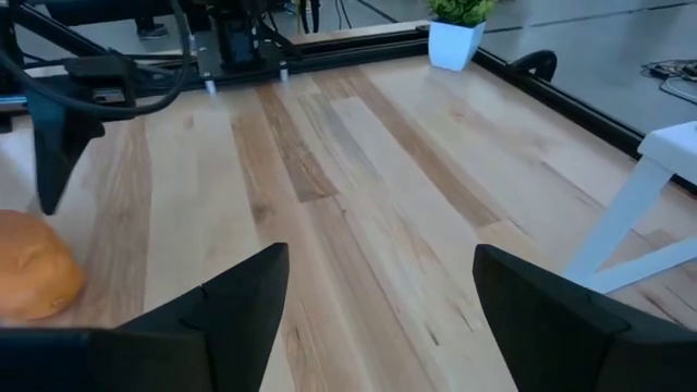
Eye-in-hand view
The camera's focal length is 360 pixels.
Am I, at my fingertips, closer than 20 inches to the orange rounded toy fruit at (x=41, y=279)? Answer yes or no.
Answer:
yes
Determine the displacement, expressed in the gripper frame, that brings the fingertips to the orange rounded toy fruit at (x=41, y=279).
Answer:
8.0 inches left; 2.7 inches down; 3.7 inches forward
